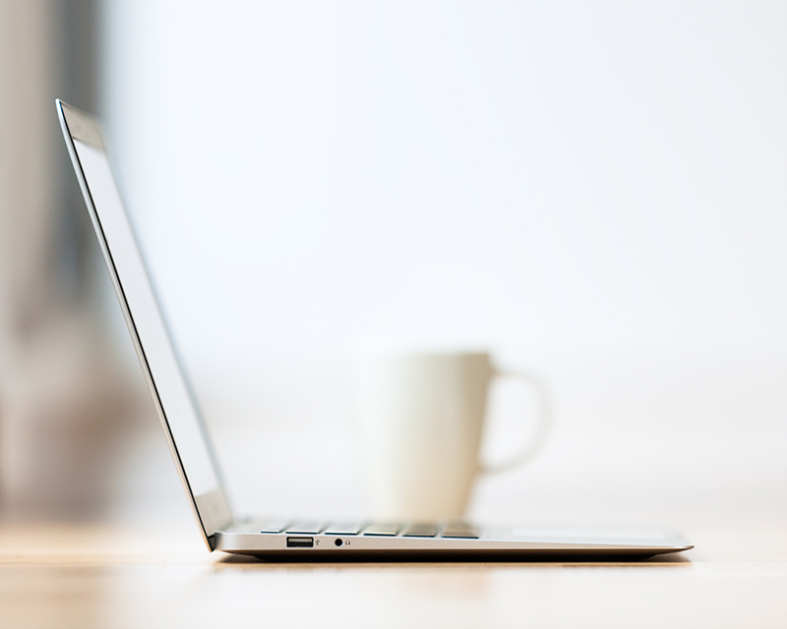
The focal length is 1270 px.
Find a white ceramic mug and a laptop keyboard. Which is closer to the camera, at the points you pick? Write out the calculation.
White ceramic mug: pixel (430, 428), depth ~ 69.6 cm
Laptop keyboard: pixel (374, 528), depth ~ 62.0 cm
Compare the depths: 62.0 < 69.6
Closer to the camera: laptop keyboard
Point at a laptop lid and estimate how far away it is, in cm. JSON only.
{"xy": [147, 323], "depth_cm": 62.9}
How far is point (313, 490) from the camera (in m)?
0.936
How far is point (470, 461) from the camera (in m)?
0.701
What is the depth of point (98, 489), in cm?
92.0
